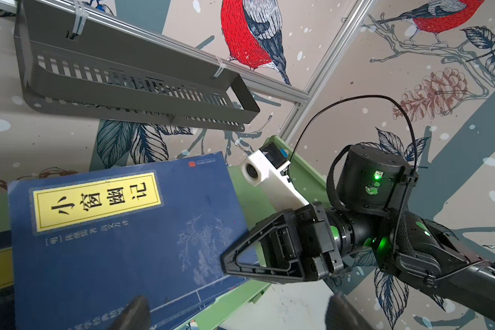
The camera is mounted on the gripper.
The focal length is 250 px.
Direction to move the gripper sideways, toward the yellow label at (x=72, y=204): left.
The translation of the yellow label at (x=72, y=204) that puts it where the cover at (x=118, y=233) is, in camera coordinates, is 3 centimetres right, 2 centimetres down and 1 centimetre forward.
